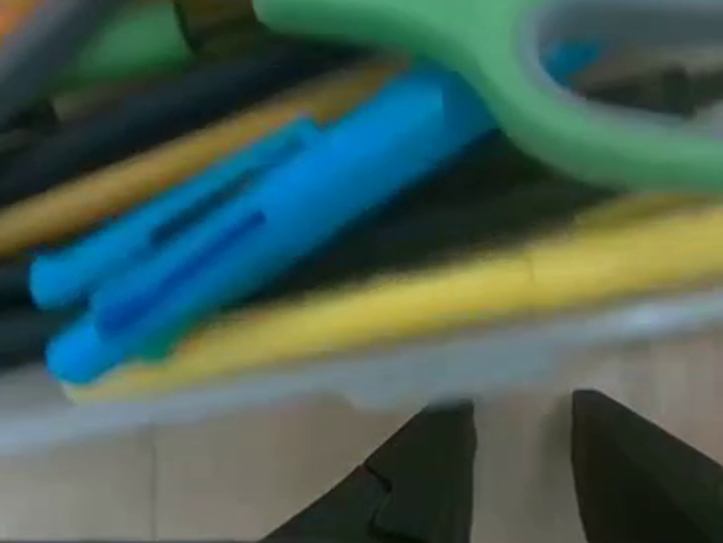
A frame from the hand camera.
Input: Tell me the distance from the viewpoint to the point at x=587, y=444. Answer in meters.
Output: Roughly 0.089 m from the viewpoint.
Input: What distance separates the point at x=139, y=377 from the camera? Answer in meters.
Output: Approximately 0.116 m.
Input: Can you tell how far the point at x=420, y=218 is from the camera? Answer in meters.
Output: The camera is 0.106 m from the point at x=420, y=218.
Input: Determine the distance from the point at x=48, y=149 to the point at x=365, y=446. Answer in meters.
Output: Somewhere around 0.075 m.
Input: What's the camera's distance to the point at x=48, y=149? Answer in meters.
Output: Its depth is about 0.121 m.
